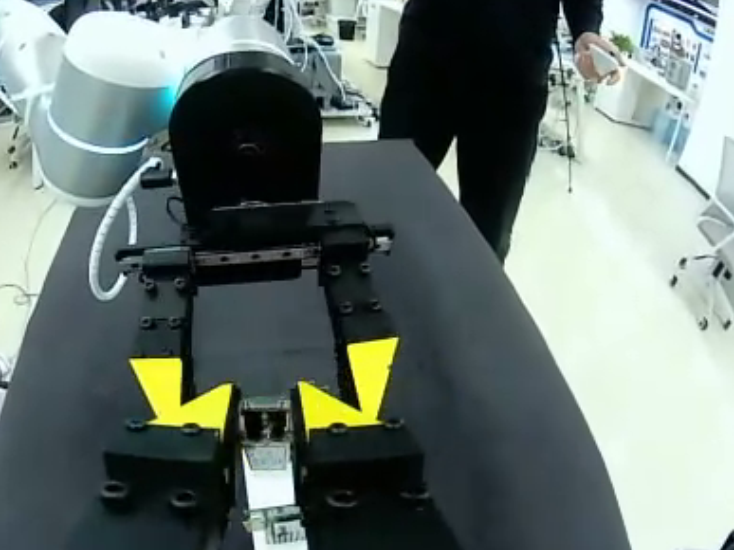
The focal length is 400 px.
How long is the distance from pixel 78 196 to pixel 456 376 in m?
0.43

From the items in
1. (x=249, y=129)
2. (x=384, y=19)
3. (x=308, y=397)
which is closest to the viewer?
(x=308, y=397)

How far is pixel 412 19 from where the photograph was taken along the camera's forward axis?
31.78 inches

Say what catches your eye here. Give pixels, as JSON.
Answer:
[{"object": "module", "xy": [264, 425]}]

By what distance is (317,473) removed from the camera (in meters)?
0.07

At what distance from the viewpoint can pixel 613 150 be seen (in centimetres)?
309.2

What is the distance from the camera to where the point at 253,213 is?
7.01 inches

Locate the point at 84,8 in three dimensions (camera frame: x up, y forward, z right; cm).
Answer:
(183.6, 176.8, -183.0)

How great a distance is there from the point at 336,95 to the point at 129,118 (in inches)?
98.62

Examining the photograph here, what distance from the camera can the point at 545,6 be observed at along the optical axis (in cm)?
67.3

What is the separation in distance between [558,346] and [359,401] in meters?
1.60

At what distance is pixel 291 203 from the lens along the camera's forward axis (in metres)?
0.18

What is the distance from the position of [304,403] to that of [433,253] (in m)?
0.51

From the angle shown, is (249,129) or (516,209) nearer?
(249,129)

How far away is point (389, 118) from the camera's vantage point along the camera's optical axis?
1.00m

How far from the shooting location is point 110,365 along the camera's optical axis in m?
0.39

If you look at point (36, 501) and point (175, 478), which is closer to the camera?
point (175, 478)

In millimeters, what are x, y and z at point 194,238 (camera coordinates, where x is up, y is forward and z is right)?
(16, 170, -78)
